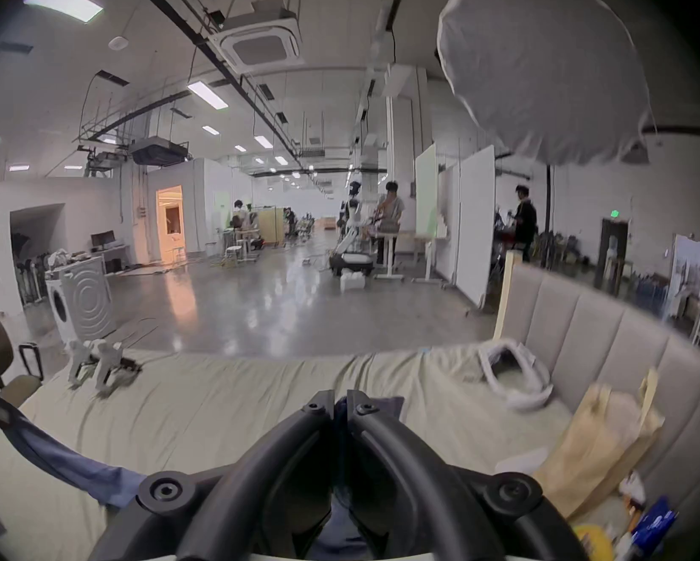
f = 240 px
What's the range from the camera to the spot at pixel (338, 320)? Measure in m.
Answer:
2.11 meters
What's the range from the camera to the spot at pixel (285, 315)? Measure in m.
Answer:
2.22 meters
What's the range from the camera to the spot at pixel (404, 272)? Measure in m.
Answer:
3.45 meters
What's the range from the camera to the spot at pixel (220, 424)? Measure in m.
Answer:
0.46 meters
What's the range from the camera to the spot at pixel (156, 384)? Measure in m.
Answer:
0.56 meters
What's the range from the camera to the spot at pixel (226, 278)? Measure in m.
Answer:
3.50 meters
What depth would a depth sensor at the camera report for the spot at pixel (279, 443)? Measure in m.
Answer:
0.06 meters
